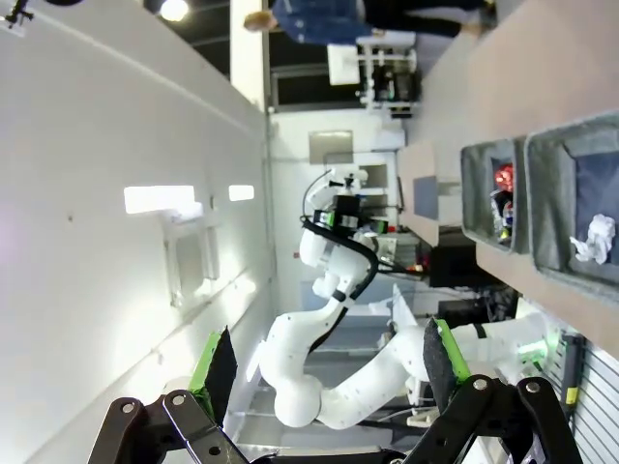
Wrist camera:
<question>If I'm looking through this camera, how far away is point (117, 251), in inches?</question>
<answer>Depth: 81.9 inches.</answer>
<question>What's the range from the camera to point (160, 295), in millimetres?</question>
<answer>2563 millimetres, roughly.</answer>
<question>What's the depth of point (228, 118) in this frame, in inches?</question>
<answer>Around 172.6 inches.</answer>
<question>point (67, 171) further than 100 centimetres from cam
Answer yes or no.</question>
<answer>yes</answer>
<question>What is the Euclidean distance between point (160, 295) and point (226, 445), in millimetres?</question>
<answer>They're about 2747 millimetres apart.</answer>
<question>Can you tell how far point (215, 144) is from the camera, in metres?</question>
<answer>3.979 metres, roughly.</answer>
